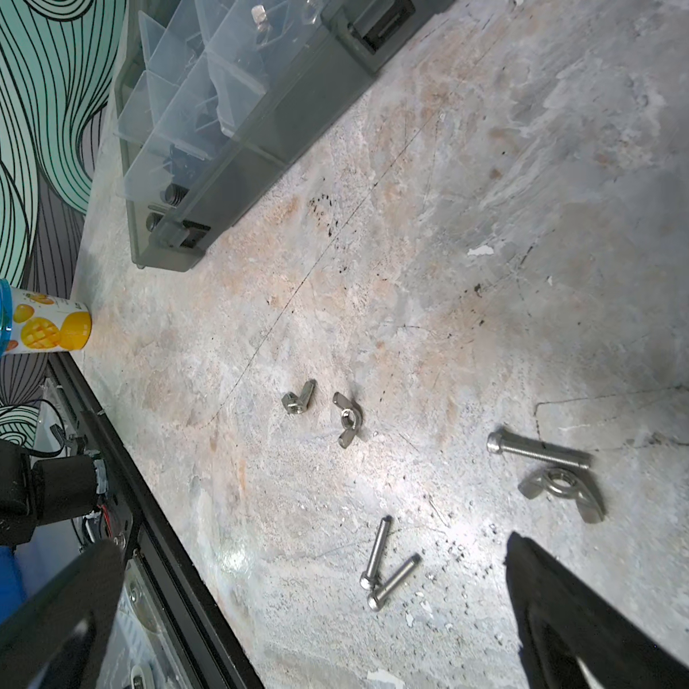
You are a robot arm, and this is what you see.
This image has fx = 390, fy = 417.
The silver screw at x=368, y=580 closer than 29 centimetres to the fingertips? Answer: Yep.
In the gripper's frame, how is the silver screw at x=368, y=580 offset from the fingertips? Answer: 3.3 centimetres right, 10.5 centimetres down, 6.5 centimetres forward.
